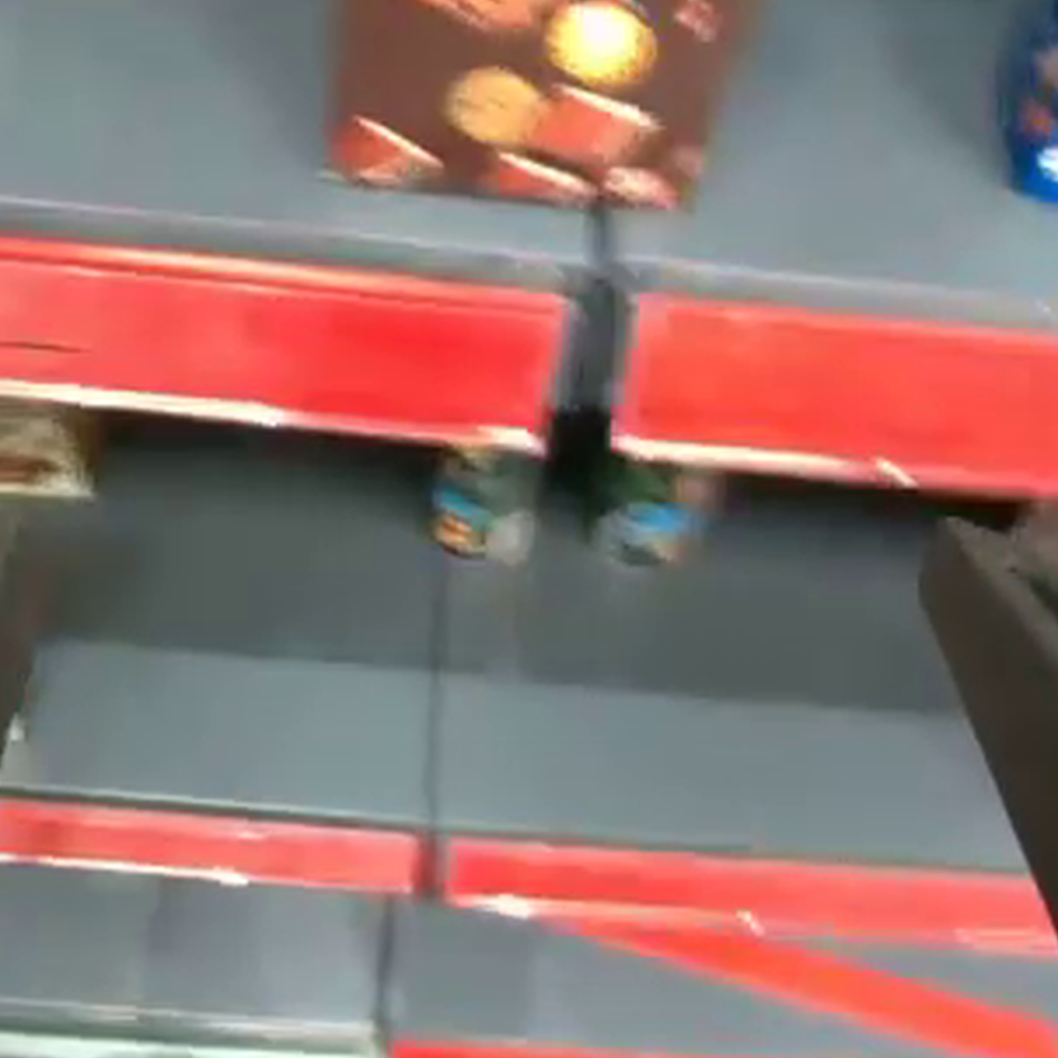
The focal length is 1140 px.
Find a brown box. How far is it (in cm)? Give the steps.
Position in the image: (529, 64)
Endpoints: (341, 71), (722, 84)
Size in the image = √((722 - 341)² + (84 - 71)²) = 381 px
Real size ≈ 9.2 cm
Depth = focal length × real size / size in the image = 1140 × 9.2 / 381 = 27.5 cm
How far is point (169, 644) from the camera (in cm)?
61.3
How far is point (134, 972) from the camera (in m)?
0.921
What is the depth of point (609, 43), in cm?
26.7
